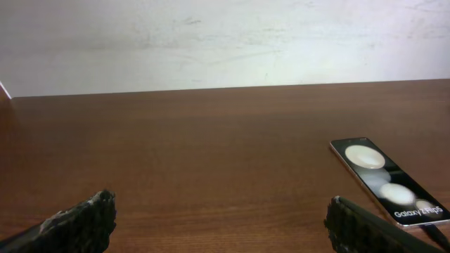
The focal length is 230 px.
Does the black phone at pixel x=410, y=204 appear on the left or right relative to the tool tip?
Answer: Right.
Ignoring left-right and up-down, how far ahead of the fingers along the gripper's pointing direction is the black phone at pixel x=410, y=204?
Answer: 14.2cm.
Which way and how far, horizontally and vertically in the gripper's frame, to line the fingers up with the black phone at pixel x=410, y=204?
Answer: Right 23.2cm, down 14.0cm.
